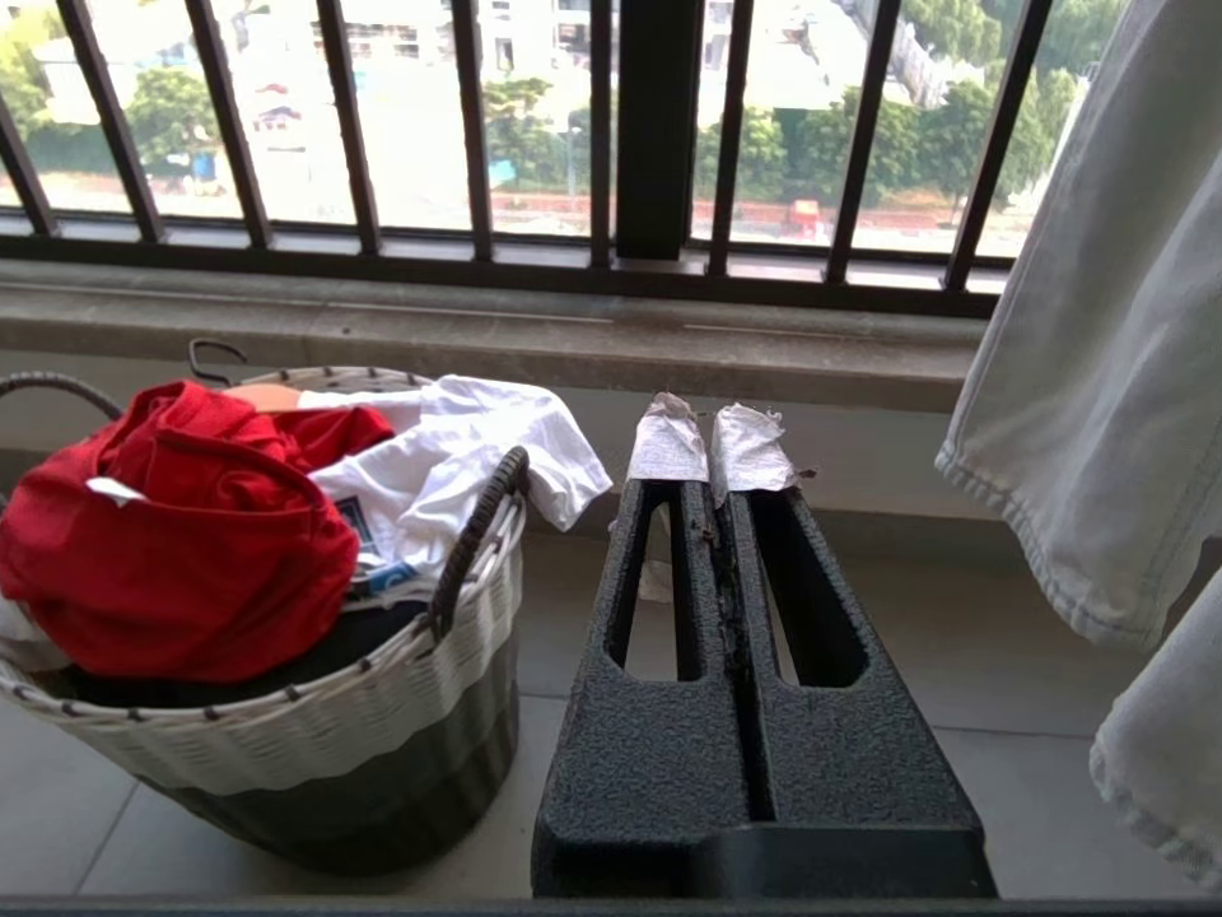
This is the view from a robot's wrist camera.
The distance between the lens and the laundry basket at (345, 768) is 57.9 centimetres.
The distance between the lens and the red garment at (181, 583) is 50.3 centimetres.
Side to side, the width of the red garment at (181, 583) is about 22.6 centimetres.
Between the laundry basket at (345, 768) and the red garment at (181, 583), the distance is 17.5 centimetres.
